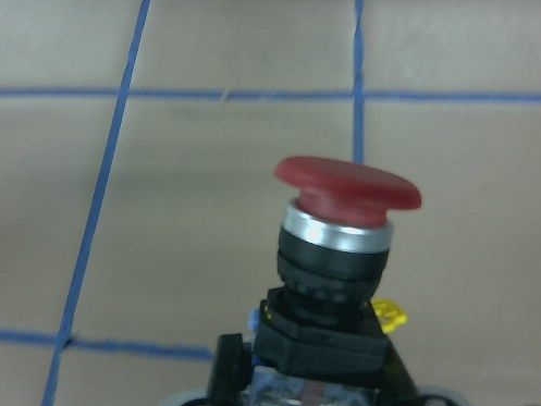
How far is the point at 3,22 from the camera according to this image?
0.572 meters

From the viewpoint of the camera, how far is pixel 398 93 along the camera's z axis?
48.8 centimetres

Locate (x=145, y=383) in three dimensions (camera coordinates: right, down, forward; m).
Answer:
(-0.098, 0.141, 0.397)

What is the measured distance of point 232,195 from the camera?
45.8cm

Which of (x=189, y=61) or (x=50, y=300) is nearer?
(x=50, y=300)

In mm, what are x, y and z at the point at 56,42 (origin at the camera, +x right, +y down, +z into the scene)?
(-239, -178, 553)

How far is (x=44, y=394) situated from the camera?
1.312 feet

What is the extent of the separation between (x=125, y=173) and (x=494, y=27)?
0.397 metres

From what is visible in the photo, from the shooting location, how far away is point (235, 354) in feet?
0.455

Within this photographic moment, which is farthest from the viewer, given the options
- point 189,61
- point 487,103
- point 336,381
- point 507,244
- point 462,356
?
point 189,61

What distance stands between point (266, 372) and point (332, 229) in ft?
0.144

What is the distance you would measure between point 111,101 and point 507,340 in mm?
420

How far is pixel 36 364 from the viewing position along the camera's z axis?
41.0cm

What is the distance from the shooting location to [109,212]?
461 millimetres

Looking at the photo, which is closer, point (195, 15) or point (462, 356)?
point (462, 356)

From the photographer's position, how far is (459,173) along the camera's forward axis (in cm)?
44.9

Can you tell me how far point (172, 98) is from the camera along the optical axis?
508mm

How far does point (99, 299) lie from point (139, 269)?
1.62 inches

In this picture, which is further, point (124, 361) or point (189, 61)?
point (189, 61)

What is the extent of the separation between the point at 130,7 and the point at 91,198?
9.39 inches

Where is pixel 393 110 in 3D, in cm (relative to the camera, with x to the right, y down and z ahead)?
(11.7, -8.8, 48.0)

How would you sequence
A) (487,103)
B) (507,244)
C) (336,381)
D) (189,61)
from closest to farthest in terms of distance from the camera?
1. (336,381)
2. (507,244)
3. (487,103)
4. (189,61)

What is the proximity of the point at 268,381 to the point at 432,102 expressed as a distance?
1.333ft
